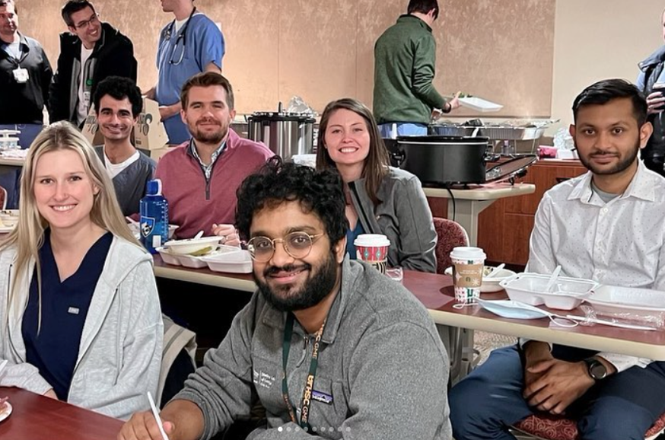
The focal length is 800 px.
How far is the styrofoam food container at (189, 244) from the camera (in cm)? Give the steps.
Opposite edges: (163, 246), (221, 240)
True span parallel to the image plane: about 19.6 cm
Span in pixels = sqrt((221 - 163)^2 + (246 - 240)^2) = 58 px
Depth = focal length * true span / span in pixels = 800 * 19.6 / 58 = 270.3 cm
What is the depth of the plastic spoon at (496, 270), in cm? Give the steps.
Opposite edges: (484, 274), (504, 268)
True span parallel to the image plane: about 5.9 cm
Span in pixels = sqrt((504 - 484)^2 + (274 - 268)^2) = 21 px
Depth = focal length * true span / span in pixels = 800 * 5.9 / 21 = 224.8 cm
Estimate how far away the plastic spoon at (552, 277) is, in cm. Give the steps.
Opposite edges: (560, 265), (546, 291)
True span parallel to the image plane: about 7.7 cm
Span in pixels = sqrt((560 - 546)^2 + (291 - 265)^2) = 30 px
Depth = focal length * true span / span in pixels = 800 * 7.7 / 30 = 205.3 cm
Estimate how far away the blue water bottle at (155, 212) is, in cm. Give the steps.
Opposite edges: (154, 179), (153, 253)
True span parallel to the image plane: about 26.4 cm
Span in pixels = sqrt((154 - 153)^2 + (253 - 179)^2) = 74 px
Depth = focal length * true span / span in pixels = 800 * 26.4 / 74 = 285.4 cm
